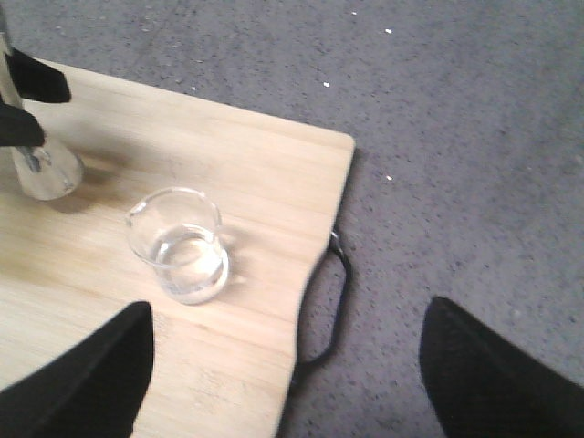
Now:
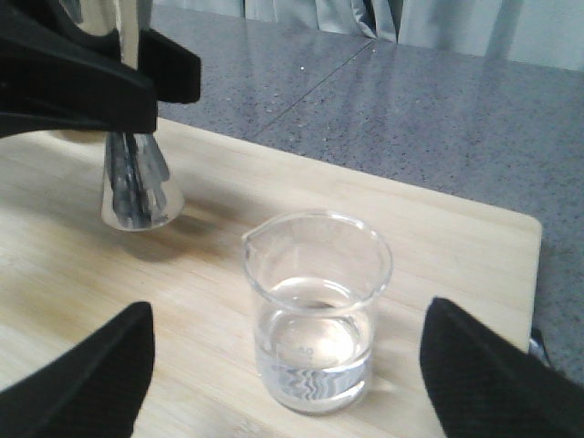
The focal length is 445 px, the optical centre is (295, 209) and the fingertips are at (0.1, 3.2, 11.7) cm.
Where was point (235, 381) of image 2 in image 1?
[147, 292]
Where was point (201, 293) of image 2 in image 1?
[112, 233]
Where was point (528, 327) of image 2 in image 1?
[331, 225]
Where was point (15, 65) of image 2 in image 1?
out of view
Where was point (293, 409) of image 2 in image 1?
[184, 303]
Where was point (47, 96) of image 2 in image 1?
out of view
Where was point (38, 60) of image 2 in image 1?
out of view
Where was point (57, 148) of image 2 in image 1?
out of view
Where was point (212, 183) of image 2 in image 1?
[104, 132]
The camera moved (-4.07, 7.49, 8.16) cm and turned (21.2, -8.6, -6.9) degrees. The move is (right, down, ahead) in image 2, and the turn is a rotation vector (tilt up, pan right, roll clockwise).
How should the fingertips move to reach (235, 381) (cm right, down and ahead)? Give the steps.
In image 1: (147, 292)
Lens distortion: small
Without the rotation = (147, 292) rotated by (-21.2, 8.6, 6.9) degrees = (183, 458)
Disparity in y = 458 - 381 = 77 px
Pixels from centre = 458 - 209 = 249 px
Depth = (focal length * move down - pixels from centre * move ahead) / disparity = (445 * 7.49 - 249 * 8.16) / 77 = (3333.05 - 2031.84) / 77 = 1301.21 / 77 = 16.9 cm
Right of the camera = (x - centre x) * depth / focal length = (235 - 295) * 16.9 / 445 = -2.3 cm
Down from the camera = (y - centre y) * depth / focal length = (381 - 209) * 16.9 / 445 = 6.5 cm
From the fingertips = (right, down, depth) - fingertips = (-2.3, 6.5, 16.9) - (0.1, 3.2, 11.7) = (-2.4, 3.3, 5.2) cm
Between the fingers? no
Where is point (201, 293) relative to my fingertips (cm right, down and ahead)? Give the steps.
In image 1: (112, 233)
Lens distortion: small
Without the rotation = (112, 233) rotated by (-21.2, 8.6, 6.9) degrees = (163, 384)
Disparity in y = 384 - 293 = 91 px
Pixels from centre = 384 - 209 = 175 px
Depth = (focal length * move down - pixels from centre * move ahead) / disparity = (445 * 7.49 - 175 * 8.16) / 91 = (3333.05 - 1428) / 91 = 1905.05 / 91 = 20.9 cm
Right of the camera = (x - centre x) * depth / focal length = (201 - 295) * 20.9 / 445 = -4.4 cm
Down from the camera = (y - centre y) * depth / focal length = (293 - 209) * 20.9 / 445 = 3.9 cm
From the fingertips = (right, down, depth) - fingertips = (-4.4, 3.9, 20.9) - (0.1, 3.2, 11.7) = (-4.5, 0.7, 9.2) cm
Between the fingers? no
